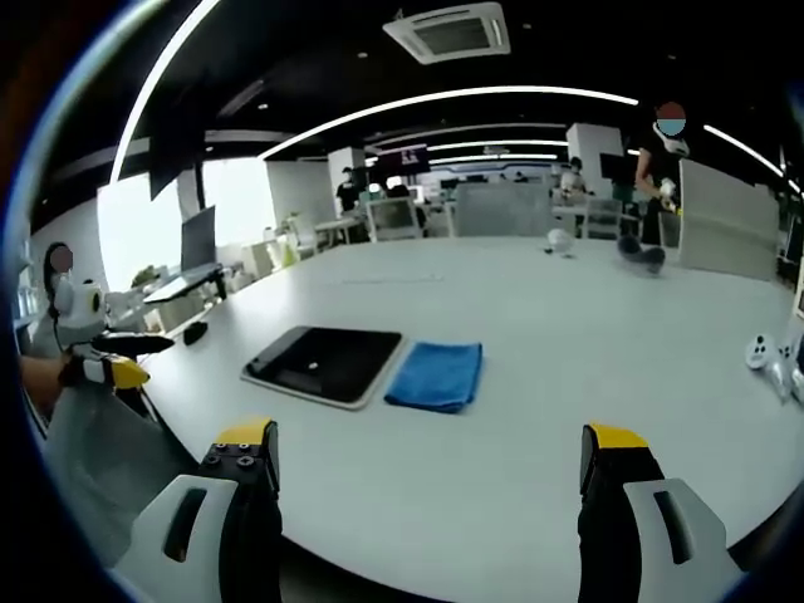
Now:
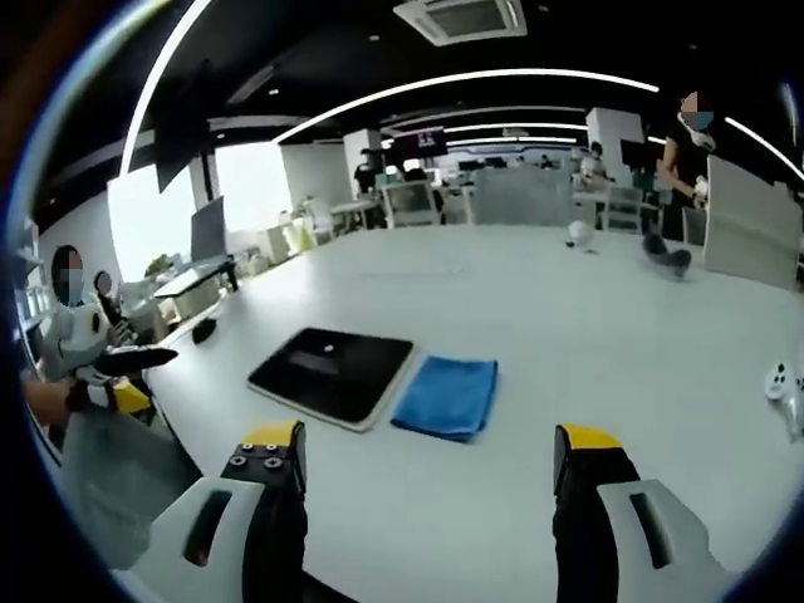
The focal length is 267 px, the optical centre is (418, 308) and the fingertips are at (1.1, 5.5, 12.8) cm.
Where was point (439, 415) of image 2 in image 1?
[429, 391]
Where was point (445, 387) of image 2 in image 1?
[434, 367]
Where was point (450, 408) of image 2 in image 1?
[439, 385]
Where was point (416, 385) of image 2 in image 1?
[407, 366]
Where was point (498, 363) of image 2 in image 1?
[482, 346]
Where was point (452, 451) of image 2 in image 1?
[444, 422]
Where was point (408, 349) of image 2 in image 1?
[397, 340]
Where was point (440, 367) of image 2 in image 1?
[428, 351]
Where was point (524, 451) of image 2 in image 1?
[513, 420]
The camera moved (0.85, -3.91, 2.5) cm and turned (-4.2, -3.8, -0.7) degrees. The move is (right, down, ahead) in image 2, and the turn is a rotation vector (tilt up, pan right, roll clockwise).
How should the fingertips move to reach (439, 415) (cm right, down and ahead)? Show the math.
In image 1: (429, 391)
Lens distortion: too large to triangulate
Depth by eye ≈ 25.2 cm
Right of the camera ≈ 2.1 cm
Down from the camera ≈ 10.8 cm
From the fingertips = (right, down, depth) - fingertips = (2.1, 10.8, 25.2) - (1.1, 5.5, 12.8) = (1.0, 5.3, 12.4) cm
Between the fingers? no
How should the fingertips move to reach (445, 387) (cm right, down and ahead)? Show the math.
In image 1: (434, 367)
Lens distortion: small
With the camera's turn undone = (434, 367) rotated by (4.2, 3.8, 0.7) degrees = (451, 347)
Shift in y = 347 - 387 = -40 px
Pixels from centre = 347 - 308 = 39 px
Depth = (focal length * move down - pixels from centre * move ahead) / shift = (267 * (-3.91) - 39 * 2.5) / (-40) = (-1043.97 - 97.5) / (-40) = -1141.47 / (-40) = 28.5 cm
Right of the camera ≈ 3.0 cm
Down from the camera ≈ 8.8 cm
From the fingertips = (right, down, depth) - fingertips = (3.0, 8.8, 28.5) - (1.1, 5.5, 12.8) = (1.9, 3.3, 15.7) cm
Between the fingers? no
